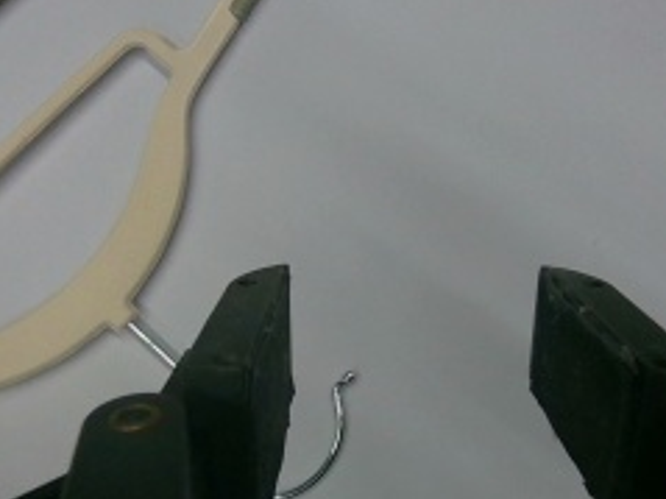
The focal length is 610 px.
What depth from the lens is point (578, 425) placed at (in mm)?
84

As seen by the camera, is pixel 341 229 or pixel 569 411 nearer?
pixel 569 411

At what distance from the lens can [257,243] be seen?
198 millimetres

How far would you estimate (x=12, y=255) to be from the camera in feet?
0.67

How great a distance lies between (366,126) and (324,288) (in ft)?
0.19

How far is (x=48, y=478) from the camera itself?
0.600ft

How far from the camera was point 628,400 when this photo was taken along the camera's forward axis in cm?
7.0

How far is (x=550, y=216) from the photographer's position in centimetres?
19.3

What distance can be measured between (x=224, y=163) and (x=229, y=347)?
13.8cm

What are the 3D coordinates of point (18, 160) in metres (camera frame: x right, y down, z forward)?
(-0.107, -0.030, 0.212)

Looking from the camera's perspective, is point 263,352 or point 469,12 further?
point 469,12

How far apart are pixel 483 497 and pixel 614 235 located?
0.09m

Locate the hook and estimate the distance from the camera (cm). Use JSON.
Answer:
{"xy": [338, 433], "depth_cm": 17.9}

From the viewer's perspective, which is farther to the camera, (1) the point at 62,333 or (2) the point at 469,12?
(2) the point at 469,12

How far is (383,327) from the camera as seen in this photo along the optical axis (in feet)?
0.61

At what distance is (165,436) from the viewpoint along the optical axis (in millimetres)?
64

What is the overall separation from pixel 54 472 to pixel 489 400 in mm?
133

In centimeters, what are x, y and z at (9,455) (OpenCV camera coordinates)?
(-9.8, 6.3, 18.6)
